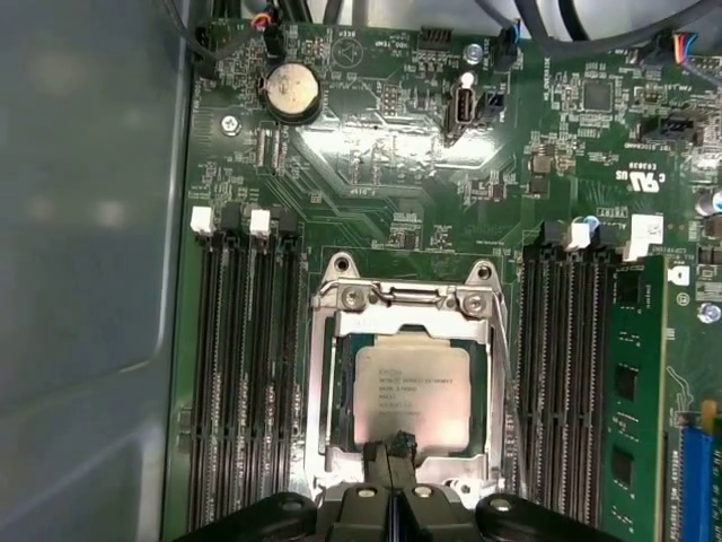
How far away from the viewer does the spot at (558,370) sit?
[A] 254 millimeters
[B] 173 millimeters
Answer:
B
depth from camera for the spot at (247,168)
[A] 175 millimeters
[B] 285 millimeters
Answer:
A
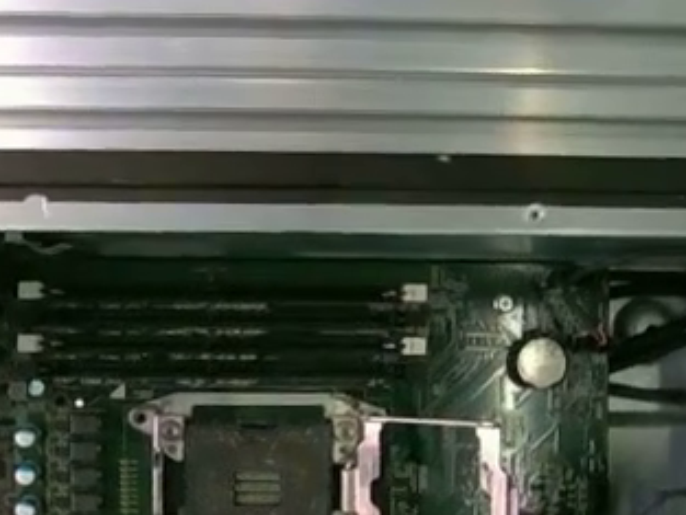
How far away from the viewer does the spot at (446,467) sit?
[A] 741 millimeters
[B] 1560 millimeters
[C] 352 millimeters
[D] 3285 millimeters
Answer:
C
depth from camera for the spot at (272,182)
[A] 42 millimeters
[B] 444 millimeters
[C] 202 millimeters
[D] 92 millimeters
Answer:
C
